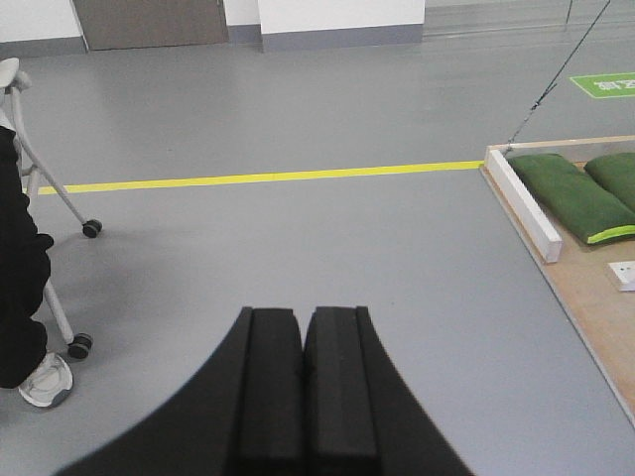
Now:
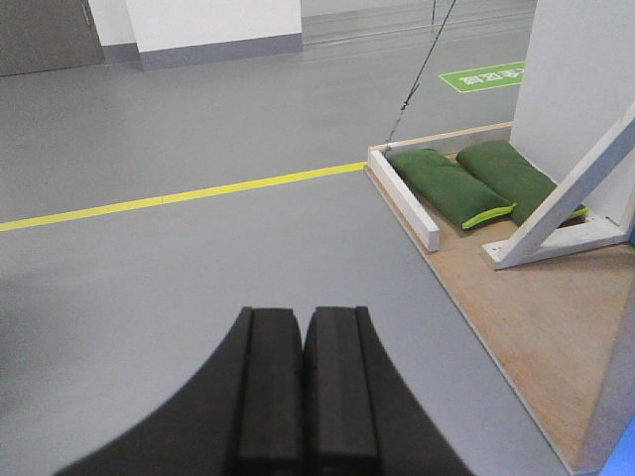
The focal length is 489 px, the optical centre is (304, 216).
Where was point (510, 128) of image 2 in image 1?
out of view
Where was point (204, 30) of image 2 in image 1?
[326, 15]
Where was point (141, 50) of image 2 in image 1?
[263, 31]
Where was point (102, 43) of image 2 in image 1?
[228, 22]
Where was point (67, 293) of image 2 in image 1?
[184, 252]
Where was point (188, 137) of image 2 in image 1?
[301, 119]
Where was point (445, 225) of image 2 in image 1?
[568, 237]
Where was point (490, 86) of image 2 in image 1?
[628, 94]
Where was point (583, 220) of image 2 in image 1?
out of view
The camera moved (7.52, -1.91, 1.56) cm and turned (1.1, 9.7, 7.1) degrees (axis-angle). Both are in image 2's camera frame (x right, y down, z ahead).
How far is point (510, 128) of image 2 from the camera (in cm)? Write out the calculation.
Match in image 1: out of view, so can't triangulate
Estimated depth ≈ 187.8 cm
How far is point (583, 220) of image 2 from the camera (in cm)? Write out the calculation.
Match in image 1: out of view, so can't triangulate
Estimated depth ≈ 150.2 cm
